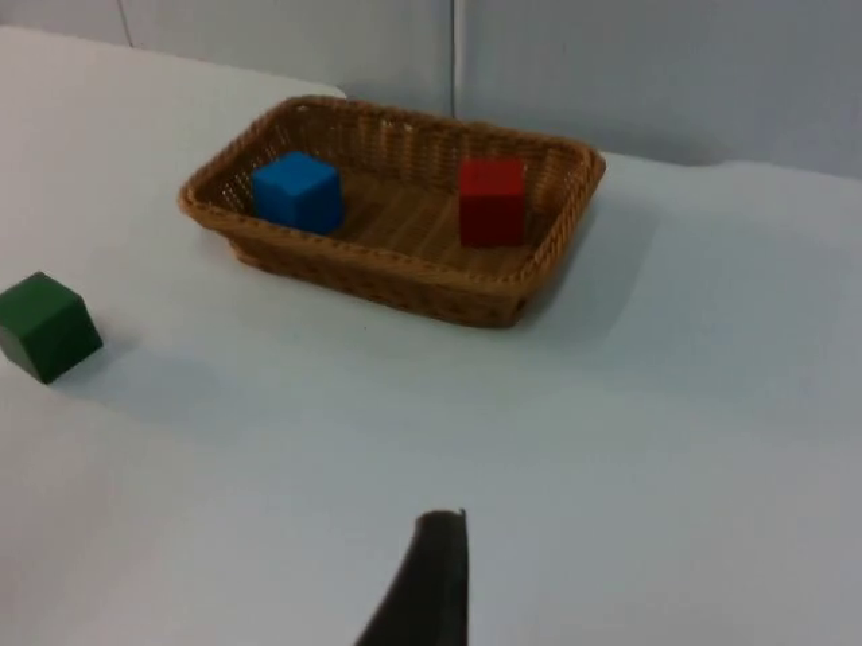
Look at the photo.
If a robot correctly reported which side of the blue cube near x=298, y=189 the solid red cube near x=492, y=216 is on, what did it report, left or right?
Right.
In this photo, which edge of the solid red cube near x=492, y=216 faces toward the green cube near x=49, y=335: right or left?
Left.
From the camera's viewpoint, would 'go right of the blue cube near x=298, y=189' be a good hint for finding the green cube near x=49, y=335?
No.
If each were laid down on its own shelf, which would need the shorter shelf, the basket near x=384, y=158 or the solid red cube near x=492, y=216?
The solid red cube.
